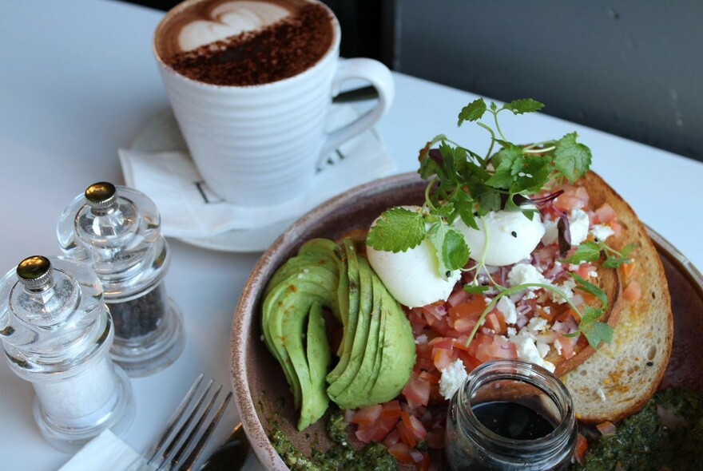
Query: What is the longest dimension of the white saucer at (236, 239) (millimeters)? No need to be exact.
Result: Approx. 150 millimetres.
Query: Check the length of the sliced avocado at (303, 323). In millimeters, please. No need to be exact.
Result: Approx. 83 millimetres.
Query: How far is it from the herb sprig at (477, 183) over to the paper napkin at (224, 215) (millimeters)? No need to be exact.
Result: Approx. 156 millimetres.
